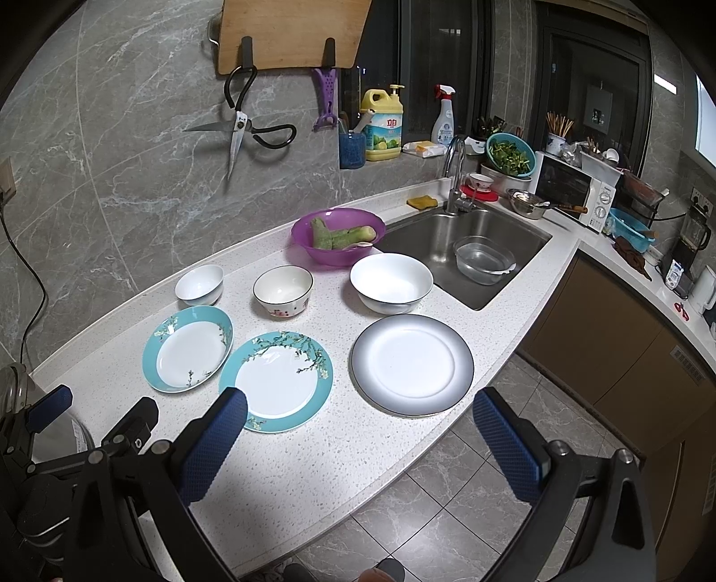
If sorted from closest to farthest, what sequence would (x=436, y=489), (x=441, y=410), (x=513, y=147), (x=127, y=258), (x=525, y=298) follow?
(x=441, y=410) < (x=127, y=258) < (x=525, y=298) < (x=436, y=489) < (x=513, y=147)

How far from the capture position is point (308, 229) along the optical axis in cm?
63.5

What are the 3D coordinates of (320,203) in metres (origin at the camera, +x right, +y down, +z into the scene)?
(-0.107, -0.282, 0.695)

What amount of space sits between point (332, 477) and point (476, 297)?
0.745m

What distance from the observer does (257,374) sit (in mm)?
405

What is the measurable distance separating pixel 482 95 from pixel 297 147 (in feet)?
3.896

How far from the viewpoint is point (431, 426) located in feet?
1.156

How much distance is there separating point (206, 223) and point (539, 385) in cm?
163.0

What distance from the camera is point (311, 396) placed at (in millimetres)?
380

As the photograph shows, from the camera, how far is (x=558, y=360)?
3.853ft

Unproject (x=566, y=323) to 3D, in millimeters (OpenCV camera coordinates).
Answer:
(1003, 70, 1065)

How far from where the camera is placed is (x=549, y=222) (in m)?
0.934

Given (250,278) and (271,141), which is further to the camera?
(250,278)

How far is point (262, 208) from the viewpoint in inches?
23.15

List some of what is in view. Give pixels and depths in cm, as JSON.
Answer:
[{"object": "glossy grey-rimmed white ceramic plate", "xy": [412, 370], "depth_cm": 41.7}, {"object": "white speckled bench", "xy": [313, 466], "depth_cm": 31.1}]

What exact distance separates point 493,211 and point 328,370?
3.270 feet

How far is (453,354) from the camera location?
0.431m

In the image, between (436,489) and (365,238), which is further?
(436,489)
